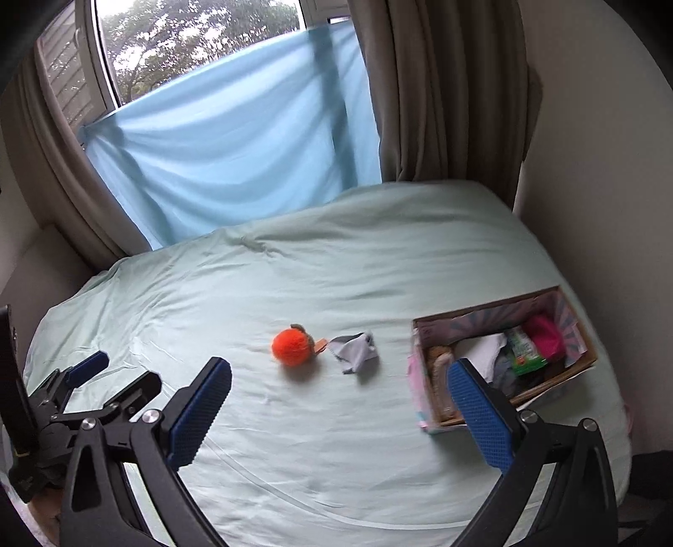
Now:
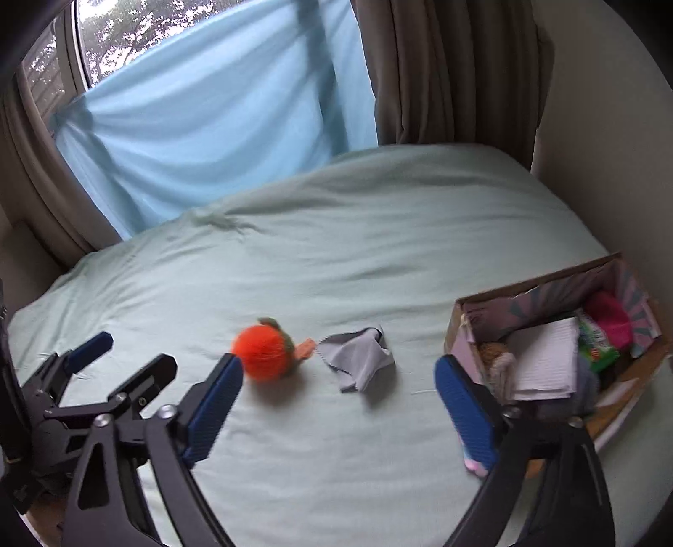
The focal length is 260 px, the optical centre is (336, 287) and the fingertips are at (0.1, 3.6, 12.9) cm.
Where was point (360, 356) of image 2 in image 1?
[355, 351]
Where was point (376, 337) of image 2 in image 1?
[366, 339]
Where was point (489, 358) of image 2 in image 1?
[434, 356]
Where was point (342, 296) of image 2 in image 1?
[346, 310]
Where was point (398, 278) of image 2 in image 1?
[386, 299]
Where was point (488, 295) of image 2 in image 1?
[435, 317]
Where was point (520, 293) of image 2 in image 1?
[456, 317]
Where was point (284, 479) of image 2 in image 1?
[302, 429]
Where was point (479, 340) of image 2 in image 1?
[429, 344]
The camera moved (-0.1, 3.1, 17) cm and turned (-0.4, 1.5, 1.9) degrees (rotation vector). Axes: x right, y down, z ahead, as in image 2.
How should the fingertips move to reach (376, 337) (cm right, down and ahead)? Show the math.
Same point in image 1: (366, 339)
Lens distortion: small
Corrected for the turn = (366, 339) rotated by (0.4, -1.5, -1.9) degrees = (361, 336)
Parallax in x = 361 - 376 = -15 px
Pixels from centre = 361 - 336 = 25 px
Depth = (focal length × move right - pixels from centre × move ahead) / parallax = (260 × (-0.1) - 25 × 17) / (-15) = (-26 - 425) / (-15) = -451 / (-15) = 30.1 cm
Right of the camera = (x - centre x) × depth / focal length = (376 - 336) × 30.1 / 260 = 4.6 cm
Down from the camera = (y - centre y) × depth / focal length = (337 - 287) × 30.1 / 260 = 5.8 cm
Offset = (right, down, depth) - fingertips = (4.6, 5.8, 30.1) - (0.1, 3.6, 12.9) = (4.5, 2.2, 17.2) cm
Is that point where the fingertips would close? no
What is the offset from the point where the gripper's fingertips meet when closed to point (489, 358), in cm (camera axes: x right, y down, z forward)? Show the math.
Same point in image 1: (434, 356)
Lens distortion: too large to triangulate
Depth by eye ≈ 21.7 cm
Right of the camera ≈ 15.1 cm
Down from the camera ≈ 6.9 cm
Offset = (right, down, depth) - fingertips = (15.1, 6.9, 21.7) - (0.1, 3.6, 12.9) = (15.0, 3.3, 8.8) cm
Is that point where the fingertips would close? no
